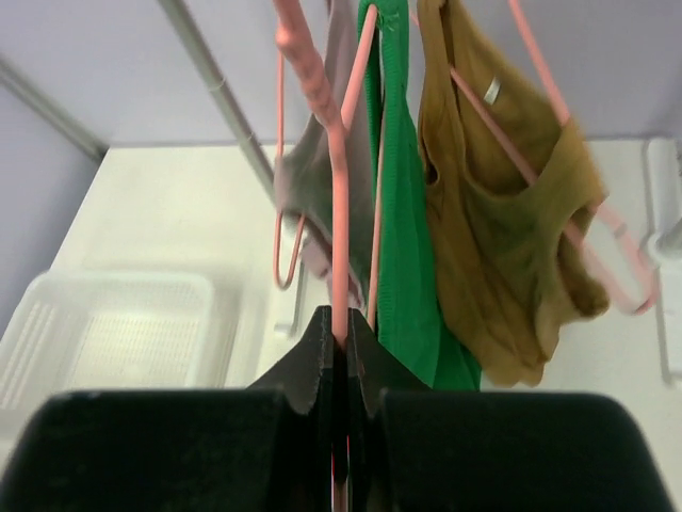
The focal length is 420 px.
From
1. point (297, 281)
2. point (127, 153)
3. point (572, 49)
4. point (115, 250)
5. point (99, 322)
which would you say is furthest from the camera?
point (127, 153)

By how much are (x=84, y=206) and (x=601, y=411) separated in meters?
1.041

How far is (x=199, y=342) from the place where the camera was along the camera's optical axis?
56.9cm

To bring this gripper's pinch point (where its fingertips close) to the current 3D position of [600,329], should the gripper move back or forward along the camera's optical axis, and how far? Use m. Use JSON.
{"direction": "forward", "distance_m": 0.409}

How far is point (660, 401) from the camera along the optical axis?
0.508m

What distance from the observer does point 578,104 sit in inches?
24.49

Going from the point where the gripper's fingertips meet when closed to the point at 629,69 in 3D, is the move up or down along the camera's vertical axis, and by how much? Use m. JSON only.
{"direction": "up", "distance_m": 0.276}

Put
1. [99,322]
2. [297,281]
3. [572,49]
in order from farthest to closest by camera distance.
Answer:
[99,322] → [297,281] → [572,49]

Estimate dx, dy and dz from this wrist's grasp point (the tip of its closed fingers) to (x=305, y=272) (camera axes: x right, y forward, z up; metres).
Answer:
(-0.065, 0.545, 0.000)

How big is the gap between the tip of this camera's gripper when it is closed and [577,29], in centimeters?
55.9

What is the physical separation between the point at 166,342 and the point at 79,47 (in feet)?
1.682

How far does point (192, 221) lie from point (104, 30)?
13.16 inches

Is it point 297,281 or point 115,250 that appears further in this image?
point 115,250

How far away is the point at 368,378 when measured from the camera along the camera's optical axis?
84mm

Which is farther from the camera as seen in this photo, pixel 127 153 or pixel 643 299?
pixel 127 153

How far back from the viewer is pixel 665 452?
1.593 feet

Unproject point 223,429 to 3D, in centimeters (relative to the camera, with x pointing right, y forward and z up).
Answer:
(-0.9, 3.2, -1.3)

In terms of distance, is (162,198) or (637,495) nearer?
(637,495)

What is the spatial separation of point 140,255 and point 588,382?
2.533ft

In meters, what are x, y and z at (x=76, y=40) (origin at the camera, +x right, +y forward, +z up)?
(-0.437, 0.670, 0.358)

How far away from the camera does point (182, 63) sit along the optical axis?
2.230ft

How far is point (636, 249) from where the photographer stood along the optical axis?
589 millimetres

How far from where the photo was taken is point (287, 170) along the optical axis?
339 millimetres

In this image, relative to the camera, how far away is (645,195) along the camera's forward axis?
0.620 meters

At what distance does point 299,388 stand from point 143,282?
2.089 ft

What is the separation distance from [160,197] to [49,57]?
0.294 m

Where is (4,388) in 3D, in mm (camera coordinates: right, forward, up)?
(-522, 632, -196)
